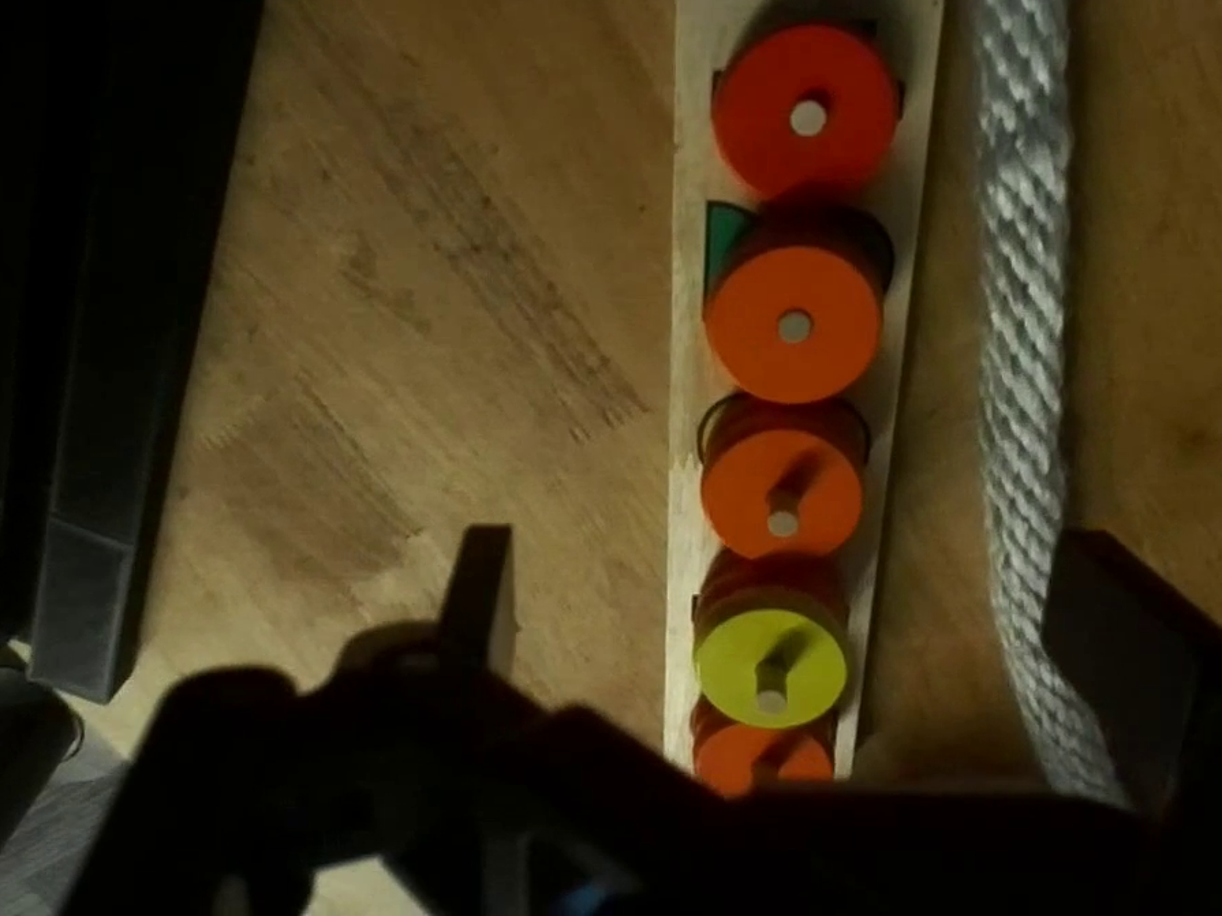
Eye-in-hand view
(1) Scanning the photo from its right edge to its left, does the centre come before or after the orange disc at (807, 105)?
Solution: After.
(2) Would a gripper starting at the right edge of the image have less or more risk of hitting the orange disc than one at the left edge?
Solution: More.
